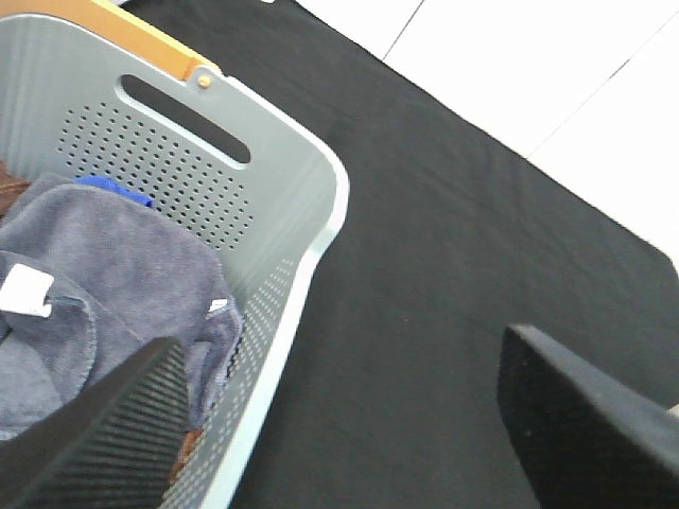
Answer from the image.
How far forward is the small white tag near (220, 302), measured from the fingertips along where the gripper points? 270mm
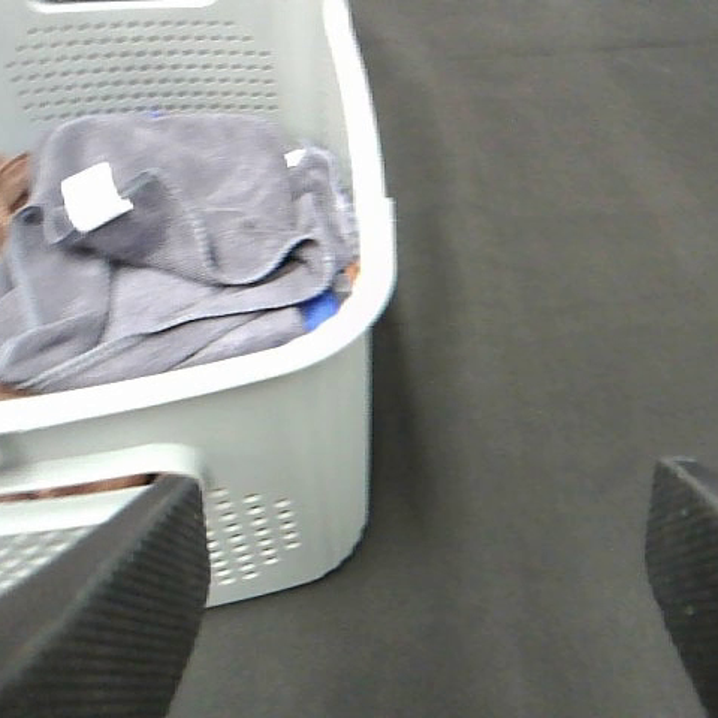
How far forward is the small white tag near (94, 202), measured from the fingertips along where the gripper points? 273mm
